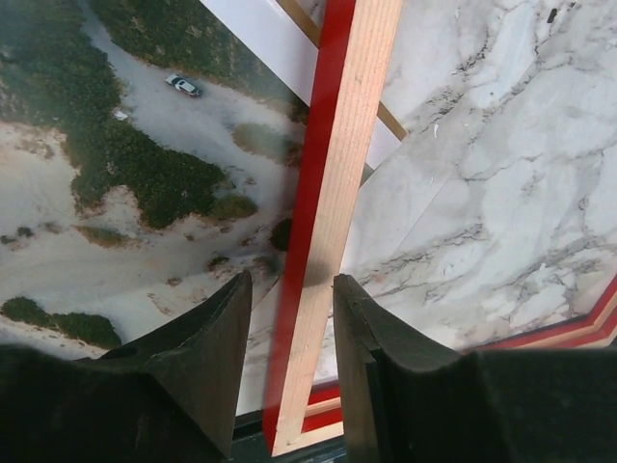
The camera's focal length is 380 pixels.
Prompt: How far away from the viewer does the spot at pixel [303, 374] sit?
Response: Close to 18.7 centimeters.

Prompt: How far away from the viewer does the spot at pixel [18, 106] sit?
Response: Close to 10.5 centimeters.

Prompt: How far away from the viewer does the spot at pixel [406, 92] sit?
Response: Close to 15.5 centimeters.

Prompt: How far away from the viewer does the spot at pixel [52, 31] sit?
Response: Close to 10.0 centimeters.

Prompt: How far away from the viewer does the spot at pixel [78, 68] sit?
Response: Close to 10.6 centimeters.

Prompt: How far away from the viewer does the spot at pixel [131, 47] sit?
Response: Close to 10.8 centimeters.

